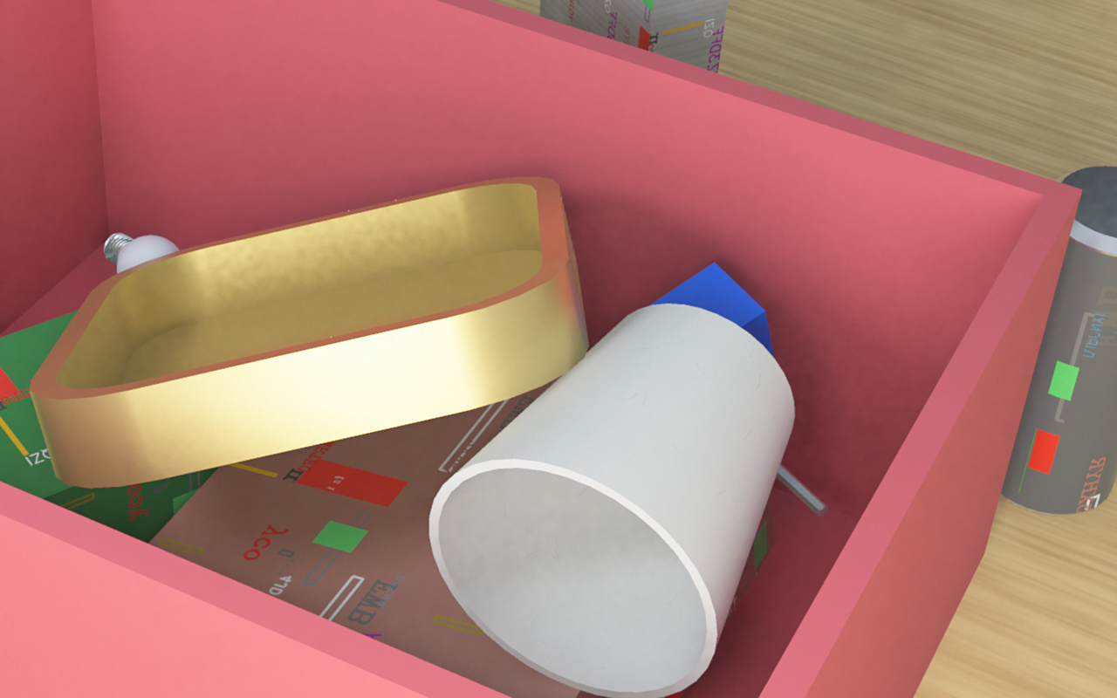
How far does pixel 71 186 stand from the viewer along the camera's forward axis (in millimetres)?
914

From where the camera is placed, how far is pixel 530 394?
778 millimetres

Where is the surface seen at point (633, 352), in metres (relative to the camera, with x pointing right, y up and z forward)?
(0.022, -0.001, 0.649)

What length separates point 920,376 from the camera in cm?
80.1

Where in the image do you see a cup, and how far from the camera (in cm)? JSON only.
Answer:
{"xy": [585, 557], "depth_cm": 68.2}

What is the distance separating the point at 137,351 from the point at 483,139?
151 millimetres

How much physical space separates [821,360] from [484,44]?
6.60 inches

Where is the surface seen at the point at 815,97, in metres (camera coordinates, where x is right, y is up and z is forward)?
(0.124, 0.122, 1.083)

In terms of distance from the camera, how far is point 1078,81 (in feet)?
3.642

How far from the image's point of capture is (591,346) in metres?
0.865

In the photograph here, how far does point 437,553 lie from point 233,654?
0.291 ft

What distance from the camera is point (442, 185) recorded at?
852 mm

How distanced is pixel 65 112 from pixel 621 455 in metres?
0.375

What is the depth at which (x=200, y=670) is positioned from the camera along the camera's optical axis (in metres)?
0.589

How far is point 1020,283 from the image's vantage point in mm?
697

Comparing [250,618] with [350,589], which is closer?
[250,618]

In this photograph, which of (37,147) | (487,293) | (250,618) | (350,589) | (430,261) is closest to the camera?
(250,618)

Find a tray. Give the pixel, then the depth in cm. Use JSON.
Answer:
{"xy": [306, 305], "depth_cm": 78.8}

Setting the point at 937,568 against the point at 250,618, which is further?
the point at 937,568
